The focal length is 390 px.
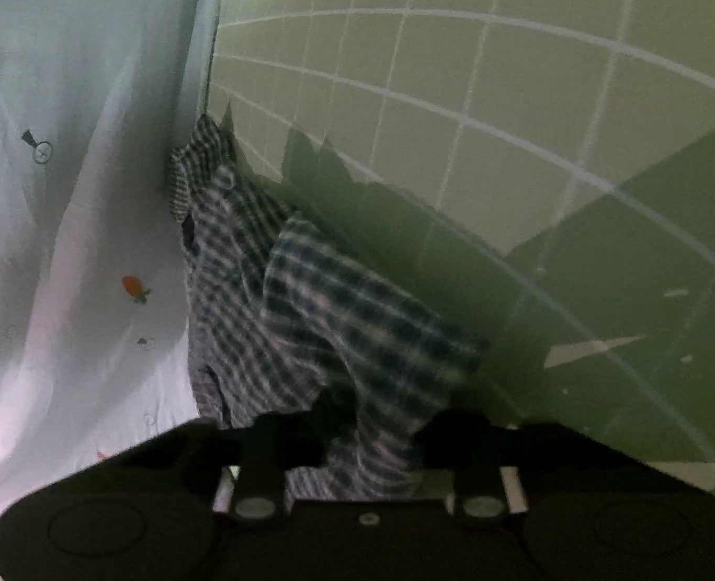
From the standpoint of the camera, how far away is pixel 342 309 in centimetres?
11.7

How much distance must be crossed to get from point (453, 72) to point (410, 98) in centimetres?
2.1

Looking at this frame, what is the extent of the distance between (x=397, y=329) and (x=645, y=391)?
2.63 inches

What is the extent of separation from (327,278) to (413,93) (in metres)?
0.068

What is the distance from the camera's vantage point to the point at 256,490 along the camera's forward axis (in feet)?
0.200

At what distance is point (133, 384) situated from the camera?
1.939 ft

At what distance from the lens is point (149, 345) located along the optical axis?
564mm

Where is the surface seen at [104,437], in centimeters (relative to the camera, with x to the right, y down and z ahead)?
(-50.1, 28.5, 60.7)

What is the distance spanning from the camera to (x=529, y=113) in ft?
0.267

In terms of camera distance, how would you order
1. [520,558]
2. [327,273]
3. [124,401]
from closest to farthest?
[520,558]
[327,273]
[124,401]

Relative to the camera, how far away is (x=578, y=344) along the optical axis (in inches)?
3.22

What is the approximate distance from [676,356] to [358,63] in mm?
147

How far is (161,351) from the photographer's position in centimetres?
58.7

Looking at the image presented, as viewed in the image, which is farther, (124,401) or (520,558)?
(124,401)

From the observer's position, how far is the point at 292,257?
0.138m

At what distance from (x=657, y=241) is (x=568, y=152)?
0.094 ft

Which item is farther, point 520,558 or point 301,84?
point 301,84

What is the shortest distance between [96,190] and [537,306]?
476 millimetres

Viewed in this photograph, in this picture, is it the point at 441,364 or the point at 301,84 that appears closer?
the point at 441,364

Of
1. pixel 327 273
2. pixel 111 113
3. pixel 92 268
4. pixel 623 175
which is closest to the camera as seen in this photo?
pixel 623 175

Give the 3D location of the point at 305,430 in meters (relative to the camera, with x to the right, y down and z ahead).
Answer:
(-0.014, 0.037, 0.097)

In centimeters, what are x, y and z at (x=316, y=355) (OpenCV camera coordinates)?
(-1.4, 2.3, 13.3)

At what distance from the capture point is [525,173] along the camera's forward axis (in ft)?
0.284
